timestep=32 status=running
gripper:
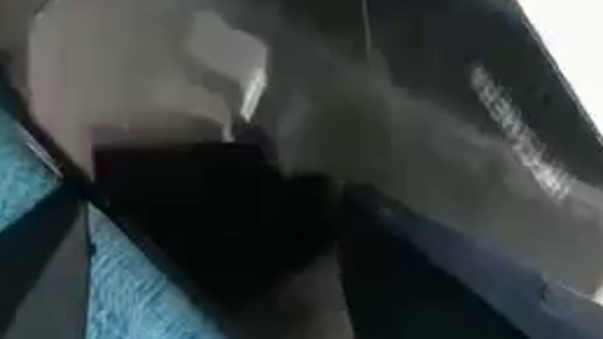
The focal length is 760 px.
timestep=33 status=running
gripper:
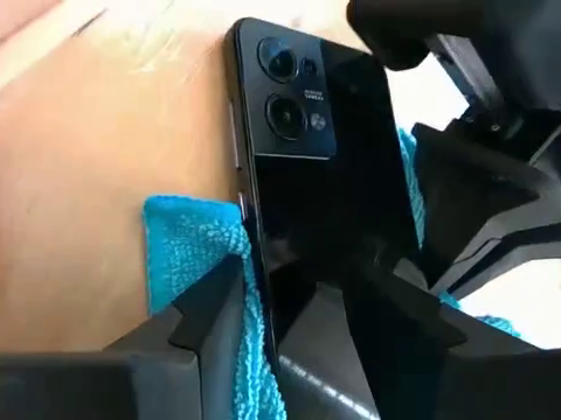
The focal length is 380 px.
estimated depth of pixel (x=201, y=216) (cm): 10
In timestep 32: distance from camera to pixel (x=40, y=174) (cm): 11
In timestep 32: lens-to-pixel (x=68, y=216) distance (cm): 9
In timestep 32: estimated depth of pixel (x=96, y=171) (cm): 10
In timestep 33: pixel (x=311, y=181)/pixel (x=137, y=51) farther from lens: pixel (x=311, y=181)
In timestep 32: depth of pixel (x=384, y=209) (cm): 10
